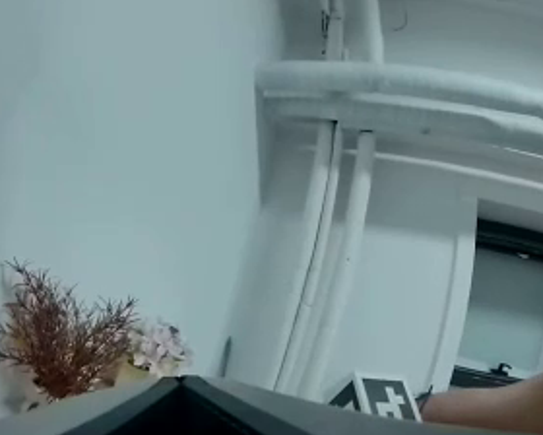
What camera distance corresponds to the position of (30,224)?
14.19 inches

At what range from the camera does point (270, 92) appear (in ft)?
4.470

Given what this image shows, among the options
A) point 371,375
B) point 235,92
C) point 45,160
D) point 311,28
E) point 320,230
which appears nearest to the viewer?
point 371,375

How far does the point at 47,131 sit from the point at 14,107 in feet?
0.227

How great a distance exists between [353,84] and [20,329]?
53.80 inches

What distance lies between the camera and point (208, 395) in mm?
86

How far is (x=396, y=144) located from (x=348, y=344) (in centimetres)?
105.2

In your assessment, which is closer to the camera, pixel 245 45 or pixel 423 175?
pixel 245 45

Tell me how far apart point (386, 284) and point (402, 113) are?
783 mm

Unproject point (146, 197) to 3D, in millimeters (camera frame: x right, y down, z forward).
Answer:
(-296, -53, 659)

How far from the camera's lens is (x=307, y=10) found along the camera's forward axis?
1.803 meters

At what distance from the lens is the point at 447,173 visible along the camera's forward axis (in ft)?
5.065

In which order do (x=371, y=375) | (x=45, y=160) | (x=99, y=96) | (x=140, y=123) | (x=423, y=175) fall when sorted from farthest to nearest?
(x=423, y=175) > (x=140, y=123) > (x=99, y=96) > (x=45, y=160) > (x=371, y=375)

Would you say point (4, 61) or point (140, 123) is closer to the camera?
point (4, 61)

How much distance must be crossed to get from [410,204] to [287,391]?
107.3 centimetres

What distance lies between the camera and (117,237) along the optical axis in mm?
574

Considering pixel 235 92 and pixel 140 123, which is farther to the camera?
pixel 235 92

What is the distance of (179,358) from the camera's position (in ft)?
1.979

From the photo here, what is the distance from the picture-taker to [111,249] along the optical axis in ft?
1.846

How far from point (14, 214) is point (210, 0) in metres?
0.871

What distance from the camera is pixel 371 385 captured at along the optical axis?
0.819 ft

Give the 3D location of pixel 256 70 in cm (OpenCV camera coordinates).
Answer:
(-4.1, -66.5, 129.0)

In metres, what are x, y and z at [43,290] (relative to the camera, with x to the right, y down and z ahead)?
(-0.360, 0.117, 0.366)
